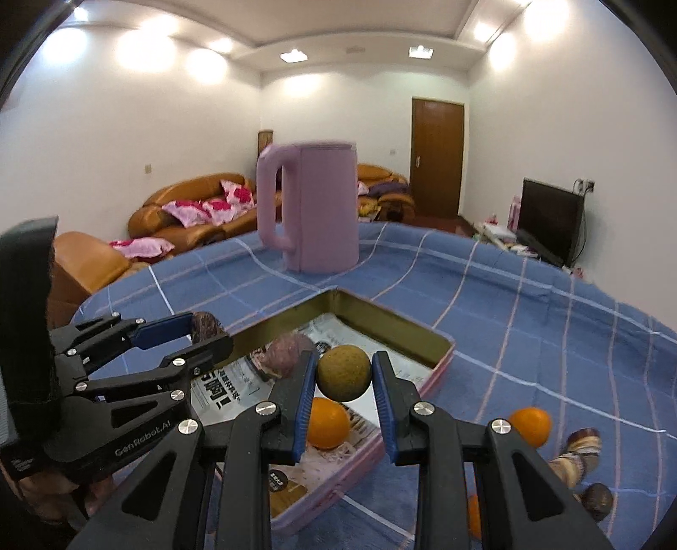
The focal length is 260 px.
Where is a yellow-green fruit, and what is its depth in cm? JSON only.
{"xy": [344, 369], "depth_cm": 10.8}
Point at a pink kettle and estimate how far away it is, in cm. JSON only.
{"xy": [318, 239], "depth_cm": 40.5}
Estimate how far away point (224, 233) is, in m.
2.082
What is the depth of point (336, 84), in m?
3.326
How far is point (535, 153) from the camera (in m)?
1.540
